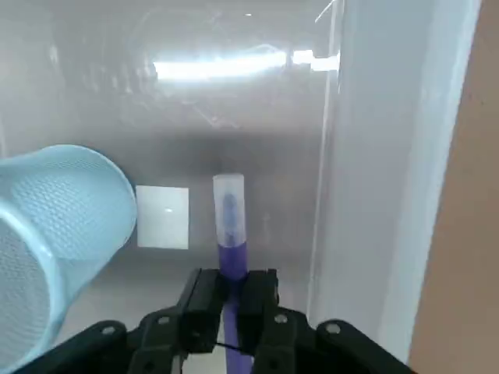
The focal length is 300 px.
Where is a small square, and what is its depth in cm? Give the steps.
Location: (161, 206)
Endpoints: (162, 187), (162, 248)
Size in pixels = 248 - 187 = 61 px
Physical size: about 4.5 cm
Distance = focal length * physical size / size in pixels = 300 * 4.5 / 61 = 22.1 cm
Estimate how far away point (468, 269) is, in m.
0.235
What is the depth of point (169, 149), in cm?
19.7
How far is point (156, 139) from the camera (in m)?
0.195
